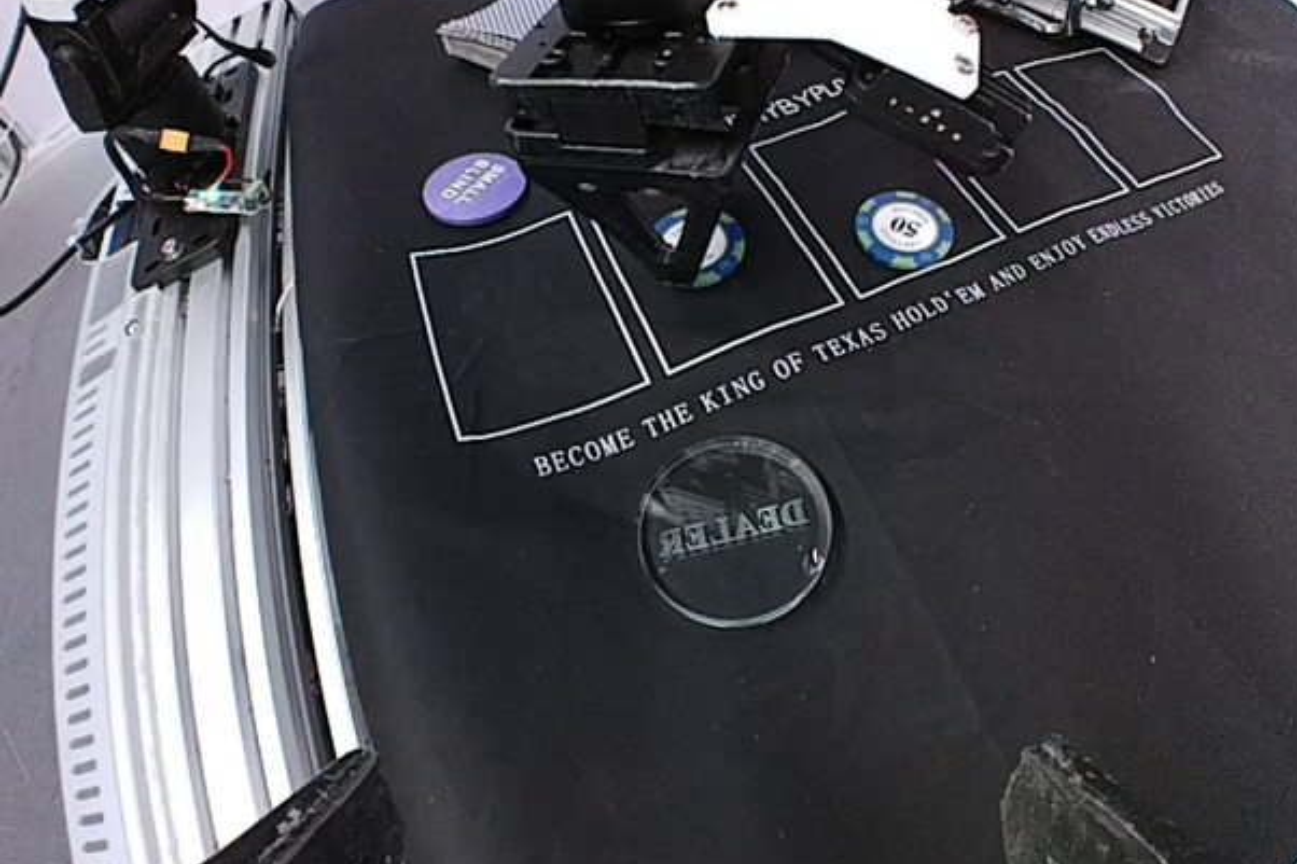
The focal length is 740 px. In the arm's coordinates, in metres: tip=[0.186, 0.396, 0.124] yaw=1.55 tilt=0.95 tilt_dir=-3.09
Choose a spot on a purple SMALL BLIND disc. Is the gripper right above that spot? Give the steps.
Purple SMALL BLIND disc: pixel (477, 188)
Going straight down, the gripper lands at: (743, 798)
Offset right in the image ≈ -0.104 m
Offset up in the image ≈ 0.242 m
Image right, in the arm's axes = (cos(yaw), sin(yaw)) = (cos(1.55), sin(1.55)) = (0.021, 1.000)
Image up, in the arm's axes = (-sin(yaw), cos(yaw)) = (-1.000, 0.021)
Move = offset right × image right + offset up × image up = -0.104 × (0.021, 1.000) + 0.242 × (-1.000, 0.021) = (-0.244, -0.099) m
Goal = tip + move = (0.186, 0.396) + (-0.244, -0.099) = (-0.058, 0.297) m
Distance to move = √((-0.244)² + (-0.099)²) = 0.263 m
Lined up (within 0.02 m)? 0.263 ≥ 0.02, so no
